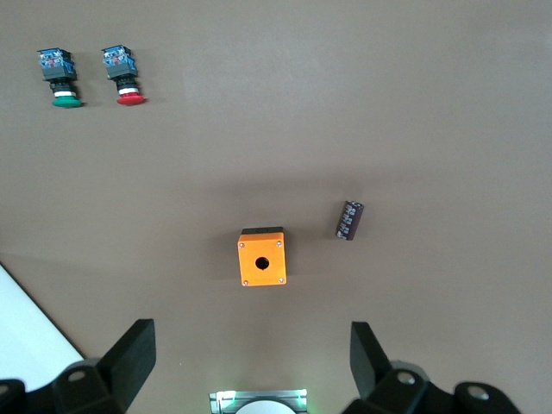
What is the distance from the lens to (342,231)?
1.826 ft

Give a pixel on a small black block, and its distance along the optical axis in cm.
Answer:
[349,222], 54.7 cm

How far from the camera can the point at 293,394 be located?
67.9 centimetres

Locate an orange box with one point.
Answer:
(261, 259)

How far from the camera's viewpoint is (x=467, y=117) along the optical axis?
1.728 feet

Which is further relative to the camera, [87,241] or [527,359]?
[527,359]

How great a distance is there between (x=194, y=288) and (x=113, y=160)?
26.3cm

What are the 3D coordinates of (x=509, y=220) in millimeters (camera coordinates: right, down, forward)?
(401, 21, 574)

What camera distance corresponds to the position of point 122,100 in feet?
1.620

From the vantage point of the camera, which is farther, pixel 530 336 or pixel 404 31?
pixel 530 336

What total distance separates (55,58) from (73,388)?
536mm

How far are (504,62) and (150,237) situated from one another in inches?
25.08

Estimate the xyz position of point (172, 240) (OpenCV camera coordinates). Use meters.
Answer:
(-0.185, 0.056, 0.587)

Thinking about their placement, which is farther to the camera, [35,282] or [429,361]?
[429,361]

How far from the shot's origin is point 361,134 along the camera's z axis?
535 mm

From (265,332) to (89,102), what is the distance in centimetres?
50.3

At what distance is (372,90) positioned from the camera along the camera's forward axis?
517 millimetres

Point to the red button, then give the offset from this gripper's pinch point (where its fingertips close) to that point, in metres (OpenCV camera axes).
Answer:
(130, 76), offset (-0.210, -0.258, 0.333)

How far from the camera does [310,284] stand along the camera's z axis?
609 millimetres

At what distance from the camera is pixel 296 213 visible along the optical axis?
573mm
